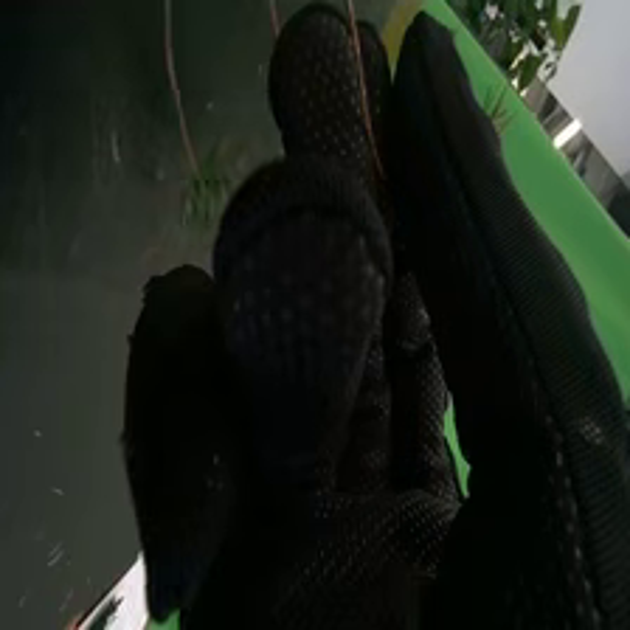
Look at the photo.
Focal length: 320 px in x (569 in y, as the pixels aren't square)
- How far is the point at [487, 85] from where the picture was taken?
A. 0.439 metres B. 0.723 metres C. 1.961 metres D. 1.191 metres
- D.
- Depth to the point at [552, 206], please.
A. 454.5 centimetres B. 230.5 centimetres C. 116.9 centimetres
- C.
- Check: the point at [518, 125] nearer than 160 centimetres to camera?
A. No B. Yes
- B.
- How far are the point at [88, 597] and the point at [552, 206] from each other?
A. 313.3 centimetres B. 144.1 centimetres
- B.
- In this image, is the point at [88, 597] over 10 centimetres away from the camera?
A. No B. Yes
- B.
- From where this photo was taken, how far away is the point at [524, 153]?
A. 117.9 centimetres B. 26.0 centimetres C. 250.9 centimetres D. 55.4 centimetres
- A.
